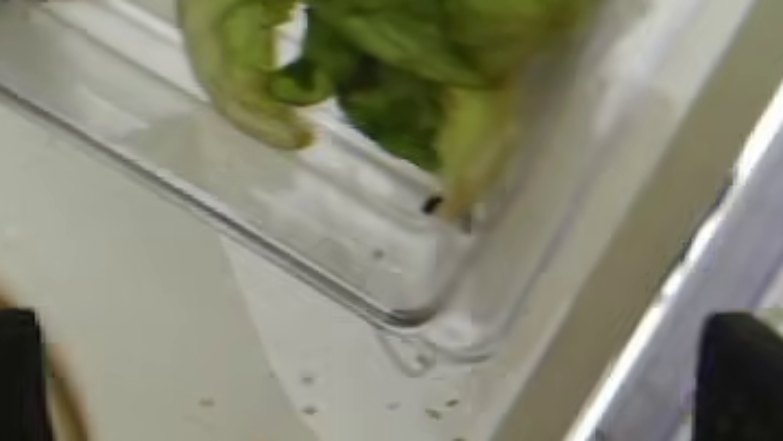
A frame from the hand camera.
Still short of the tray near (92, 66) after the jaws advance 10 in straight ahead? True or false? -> false
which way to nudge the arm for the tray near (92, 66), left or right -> left
